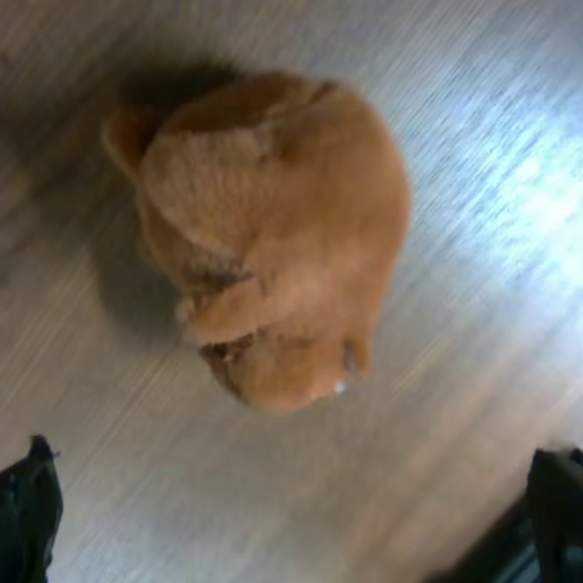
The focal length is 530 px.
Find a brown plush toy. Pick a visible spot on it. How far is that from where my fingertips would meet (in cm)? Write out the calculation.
Where the fingertips would meet: at (279, 482), depth ≈ 9.5 cm
Brown plush toy: at (264, 169), depth ≈ 13.4 cm
Ahead = object depth - fingertip depth = 13.4 - 9.5 = 3.9 cm
Right of the fingertips ≈ -0.4 cm
Down from the fingertips ≈ -6.5 cm
Straight-line distance = √(ahead² + right² + down²) = √(3.9² + (-0.4)² + (-6.5)²) = 7.6 cm
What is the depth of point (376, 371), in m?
0.26
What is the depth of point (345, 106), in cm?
14.3
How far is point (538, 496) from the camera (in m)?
0.09
